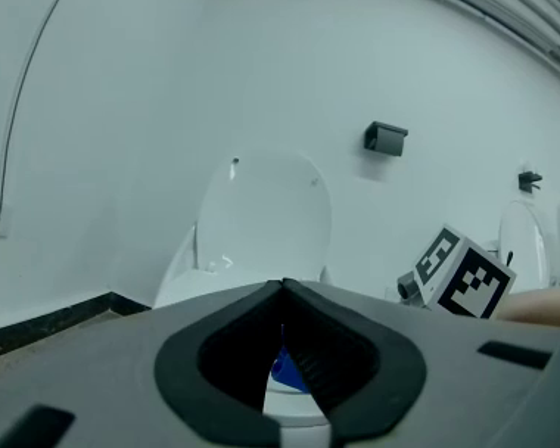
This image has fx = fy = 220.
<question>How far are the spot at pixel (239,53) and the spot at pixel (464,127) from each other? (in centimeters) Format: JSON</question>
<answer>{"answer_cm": 134.7}</answer>
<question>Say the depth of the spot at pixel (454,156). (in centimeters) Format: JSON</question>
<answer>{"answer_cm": 98.8}</answer>
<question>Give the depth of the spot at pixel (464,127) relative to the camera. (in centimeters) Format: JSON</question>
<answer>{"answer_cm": 99.1}</answer>
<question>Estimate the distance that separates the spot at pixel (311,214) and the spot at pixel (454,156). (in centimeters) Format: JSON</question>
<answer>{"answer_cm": 95.9}</answer>
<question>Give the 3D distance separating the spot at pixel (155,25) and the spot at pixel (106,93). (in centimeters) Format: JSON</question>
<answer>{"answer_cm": 39.8}</answer>
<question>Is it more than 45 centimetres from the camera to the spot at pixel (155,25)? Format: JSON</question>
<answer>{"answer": true}</answer>
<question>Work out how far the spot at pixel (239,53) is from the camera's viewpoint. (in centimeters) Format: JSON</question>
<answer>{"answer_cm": 92.6}</answer>
